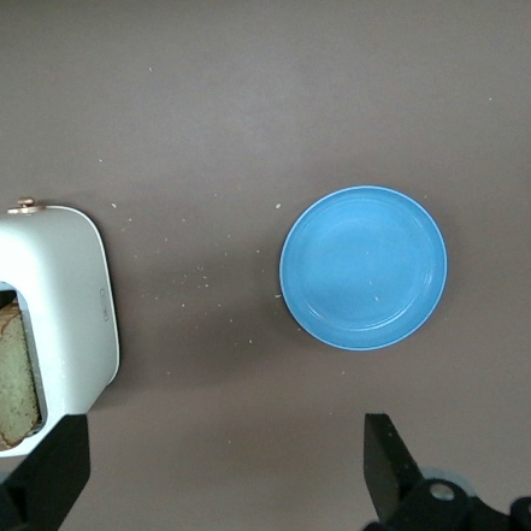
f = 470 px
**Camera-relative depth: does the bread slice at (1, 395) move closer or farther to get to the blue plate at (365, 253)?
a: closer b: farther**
b

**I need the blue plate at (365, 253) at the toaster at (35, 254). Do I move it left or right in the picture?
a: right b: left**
b

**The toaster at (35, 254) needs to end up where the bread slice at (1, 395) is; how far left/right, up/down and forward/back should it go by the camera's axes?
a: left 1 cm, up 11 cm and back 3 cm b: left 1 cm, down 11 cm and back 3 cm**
b

